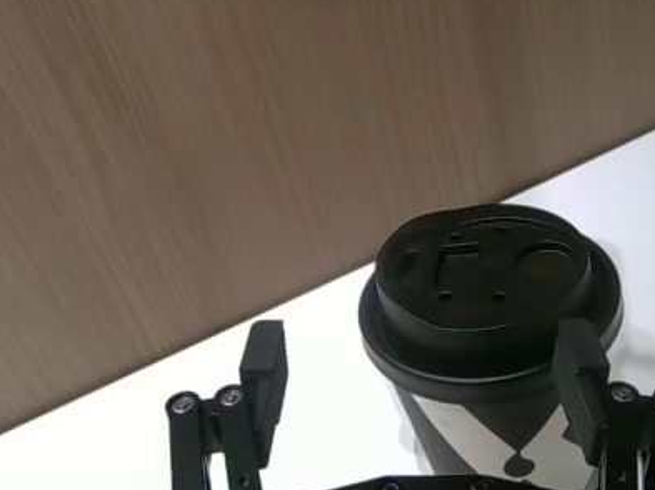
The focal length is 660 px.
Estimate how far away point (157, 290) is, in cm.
37.0
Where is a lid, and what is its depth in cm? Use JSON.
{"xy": [467, 295], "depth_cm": 19.0}
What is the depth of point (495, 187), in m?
0.453
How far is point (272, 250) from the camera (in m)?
0.393
